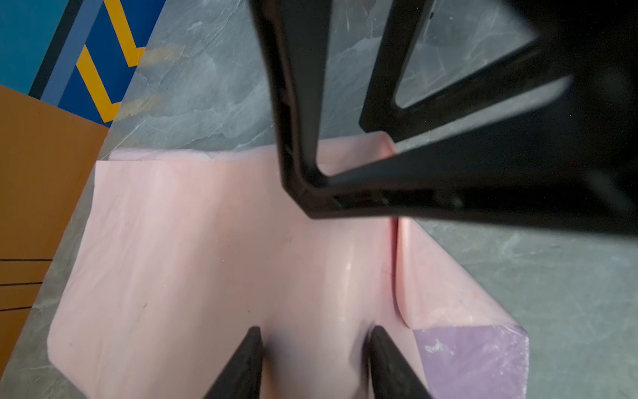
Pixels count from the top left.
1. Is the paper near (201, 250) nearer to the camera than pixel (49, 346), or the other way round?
the paper near (201, 250)
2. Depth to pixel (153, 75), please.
about 325 mm
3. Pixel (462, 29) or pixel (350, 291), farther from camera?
pixel (462, 29)
